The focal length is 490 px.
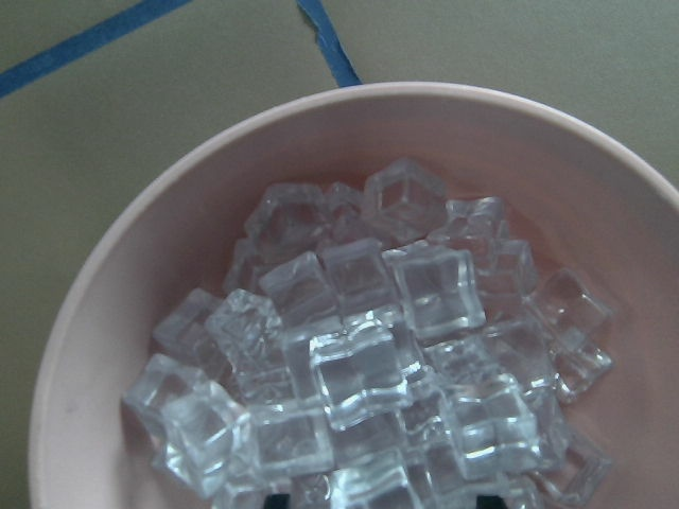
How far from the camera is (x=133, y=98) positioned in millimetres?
225

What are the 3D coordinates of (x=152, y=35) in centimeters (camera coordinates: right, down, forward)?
(-8.7, -10.0, 22.5)

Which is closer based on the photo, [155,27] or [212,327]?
[212,327]

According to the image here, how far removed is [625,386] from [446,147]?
0.365 feet

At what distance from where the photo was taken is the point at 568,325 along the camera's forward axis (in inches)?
7.06

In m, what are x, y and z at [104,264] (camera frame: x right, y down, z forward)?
(-0.062, 0.003, 0.128)

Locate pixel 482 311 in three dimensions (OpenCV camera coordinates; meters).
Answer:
(0.047, 0.020, 0.164)

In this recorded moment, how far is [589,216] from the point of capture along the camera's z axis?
15.8 centimetres

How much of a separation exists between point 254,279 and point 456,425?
0.08m

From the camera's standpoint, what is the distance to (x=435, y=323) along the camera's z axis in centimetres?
16.3

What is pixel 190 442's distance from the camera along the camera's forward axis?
151 millimetres

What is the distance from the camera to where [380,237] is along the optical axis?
0.18 m

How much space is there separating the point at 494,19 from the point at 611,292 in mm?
137

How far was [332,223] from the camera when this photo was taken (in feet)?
0.58

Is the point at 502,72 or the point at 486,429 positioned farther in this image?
the point at 502,72

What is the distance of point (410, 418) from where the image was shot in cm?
16.1

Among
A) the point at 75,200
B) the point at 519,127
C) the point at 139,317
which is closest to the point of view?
the point at 519,127

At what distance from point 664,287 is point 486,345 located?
5.8cm

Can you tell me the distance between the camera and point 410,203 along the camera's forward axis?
0.18 metres

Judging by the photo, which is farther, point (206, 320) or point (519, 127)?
point (206, 320)

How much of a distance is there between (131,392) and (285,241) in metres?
0.07

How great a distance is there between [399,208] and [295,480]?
98 millimetres

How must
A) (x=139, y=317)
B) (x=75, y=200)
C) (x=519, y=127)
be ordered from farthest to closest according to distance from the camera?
(x=75, y=200)
(x=139, y=317)
(x=519, y=127)
